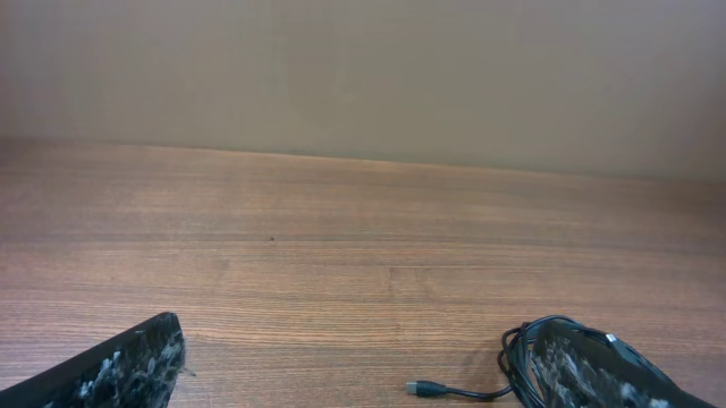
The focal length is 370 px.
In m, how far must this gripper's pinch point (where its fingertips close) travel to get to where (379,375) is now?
0.21

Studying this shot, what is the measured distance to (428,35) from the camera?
21.64 inches

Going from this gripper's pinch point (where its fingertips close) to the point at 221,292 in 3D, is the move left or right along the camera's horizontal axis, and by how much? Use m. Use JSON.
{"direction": "left", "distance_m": 0.128}

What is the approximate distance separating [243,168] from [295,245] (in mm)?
208

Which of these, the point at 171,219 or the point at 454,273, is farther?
the point at 171,219

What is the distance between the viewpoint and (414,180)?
579 mm

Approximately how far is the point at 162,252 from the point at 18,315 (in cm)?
11.5

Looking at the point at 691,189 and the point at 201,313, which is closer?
the point at 201,313

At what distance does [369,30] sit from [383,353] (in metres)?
0.45

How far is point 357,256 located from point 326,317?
0.09m

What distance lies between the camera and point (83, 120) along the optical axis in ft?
1.89

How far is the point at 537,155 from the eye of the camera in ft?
2.18

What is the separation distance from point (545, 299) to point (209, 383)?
315 millimetres

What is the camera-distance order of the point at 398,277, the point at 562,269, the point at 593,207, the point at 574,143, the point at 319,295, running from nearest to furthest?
the point at 319,295, the point at 398,277, the point at 562,269, the point at 593,207, the point at 574,143

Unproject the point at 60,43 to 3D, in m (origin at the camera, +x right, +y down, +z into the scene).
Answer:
(-0.432, -0.230, 0.518)

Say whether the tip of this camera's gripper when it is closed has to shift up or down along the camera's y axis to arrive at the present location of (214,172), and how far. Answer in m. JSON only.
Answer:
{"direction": "up", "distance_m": 0.080}

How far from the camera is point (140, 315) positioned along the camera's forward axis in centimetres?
30.2

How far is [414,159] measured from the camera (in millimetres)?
653

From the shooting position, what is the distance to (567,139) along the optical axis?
0.65m

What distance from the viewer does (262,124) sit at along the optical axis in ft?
1.98

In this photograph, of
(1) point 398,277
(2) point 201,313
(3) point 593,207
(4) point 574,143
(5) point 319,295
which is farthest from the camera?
(4) point 574,143

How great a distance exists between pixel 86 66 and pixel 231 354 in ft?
1.68

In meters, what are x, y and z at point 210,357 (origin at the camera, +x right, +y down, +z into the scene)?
(-0.116, 0.115, 0.276)

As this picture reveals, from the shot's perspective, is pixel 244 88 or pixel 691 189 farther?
pixel 691 189

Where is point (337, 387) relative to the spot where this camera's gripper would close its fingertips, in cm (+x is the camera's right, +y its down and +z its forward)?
(-1.8, 9.9, 17.1)

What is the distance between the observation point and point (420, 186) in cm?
56.1

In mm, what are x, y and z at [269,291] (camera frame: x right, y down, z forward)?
(-87, 81, 341)
